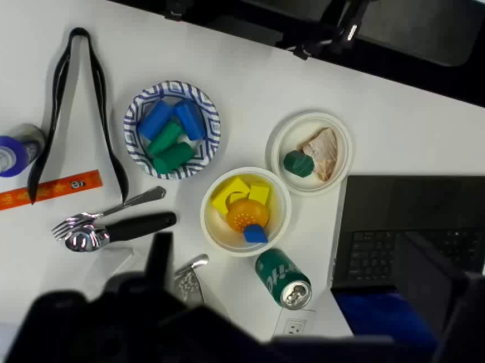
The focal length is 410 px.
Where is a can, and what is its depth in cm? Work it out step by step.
Pixel: (283, 279)
Endpoints: (269, 292), (297, 267)
Apparent size = √((297 − 269)² + (292 − 267)²) = 38 px
Actual size ≈ 6.3 cm
Depth = focal length × actual size / apparent size = 410 × 6.3 / 38 = 68.0 cm
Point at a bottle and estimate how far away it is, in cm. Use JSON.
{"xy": [18, 149], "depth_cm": 49.8}
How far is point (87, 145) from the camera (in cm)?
64.8
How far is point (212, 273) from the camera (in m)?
0.755
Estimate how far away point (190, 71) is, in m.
0.644
